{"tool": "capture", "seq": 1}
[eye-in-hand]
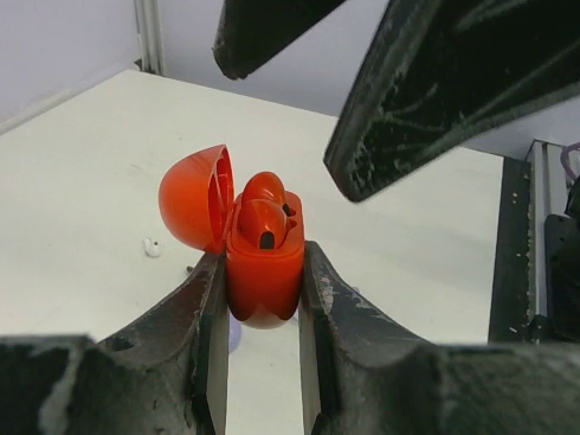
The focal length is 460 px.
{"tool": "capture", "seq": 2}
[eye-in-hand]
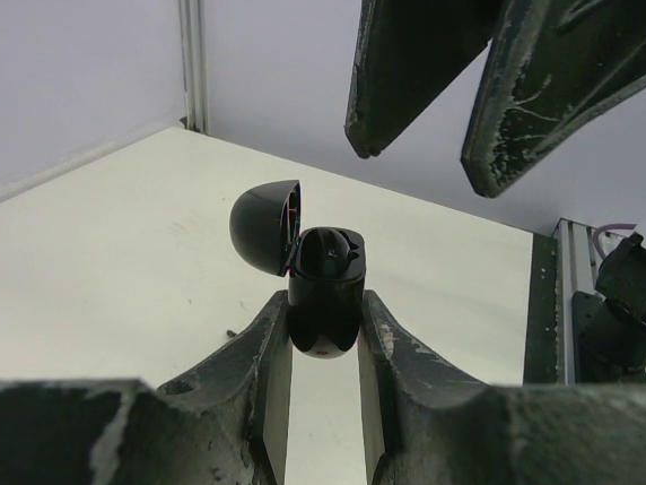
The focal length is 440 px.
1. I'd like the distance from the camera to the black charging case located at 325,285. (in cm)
11.9 centimetres
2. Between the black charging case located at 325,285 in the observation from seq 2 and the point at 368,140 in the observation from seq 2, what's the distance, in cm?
4.7 centimetres
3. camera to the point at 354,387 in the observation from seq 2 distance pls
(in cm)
42.2 centimetres
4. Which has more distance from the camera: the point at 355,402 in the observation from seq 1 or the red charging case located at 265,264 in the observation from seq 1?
the red charging case located at 265,264 in the observation from seq 1
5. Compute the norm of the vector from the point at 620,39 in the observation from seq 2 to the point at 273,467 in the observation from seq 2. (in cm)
11.8 centimetres
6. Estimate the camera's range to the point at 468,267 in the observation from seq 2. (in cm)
60.2 centimetres
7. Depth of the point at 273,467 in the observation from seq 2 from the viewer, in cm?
9.0 centimetres
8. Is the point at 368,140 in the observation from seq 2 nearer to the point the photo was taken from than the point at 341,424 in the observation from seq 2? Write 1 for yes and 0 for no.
1
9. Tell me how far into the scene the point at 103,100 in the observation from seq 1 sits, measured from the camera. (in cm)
77.1 centimetres
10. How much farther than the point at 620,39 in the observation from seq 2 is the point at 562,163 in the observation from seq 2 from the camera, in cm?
60.1 centimetres
